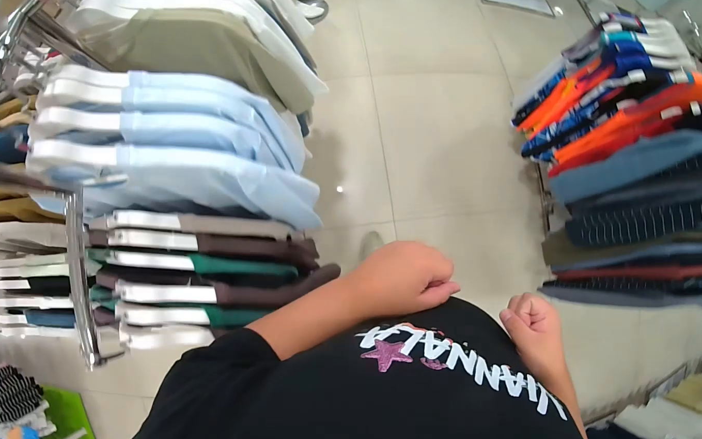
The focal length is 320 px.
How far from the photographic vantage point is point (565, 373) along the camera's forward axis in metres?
0.310

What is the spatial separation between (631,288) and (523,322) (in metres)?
0.670

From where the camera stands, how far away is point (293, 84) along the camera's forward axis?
540 mm

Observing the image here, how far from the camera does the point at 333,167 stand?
5.278 feet

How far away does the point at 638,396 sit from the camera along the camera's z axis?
1.433 metres

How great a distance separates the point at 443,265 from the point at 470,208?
1275mm

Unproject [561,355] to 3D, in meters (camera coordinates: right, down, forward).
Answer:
(0.270, 0.164, 0.313)

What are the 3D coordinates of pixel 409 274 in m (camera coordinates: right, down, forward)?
(0.063, 0.059, 0.337)

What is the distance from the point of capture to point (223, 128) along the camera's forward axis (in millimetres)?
353

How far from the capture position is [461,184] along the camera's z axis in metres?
1.523

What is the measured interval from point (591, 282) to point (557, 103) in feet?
2.264

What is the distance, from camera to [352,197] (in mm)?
1560

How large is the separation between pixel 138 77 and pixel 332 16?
1914mm

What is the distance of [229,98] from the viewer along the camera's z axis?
1.195 ft

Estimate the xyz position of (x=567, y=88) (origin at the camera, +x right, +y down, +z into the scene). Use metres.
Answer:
(0.776, -0.514, 0.901)

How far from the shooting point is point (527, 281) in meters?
1.441
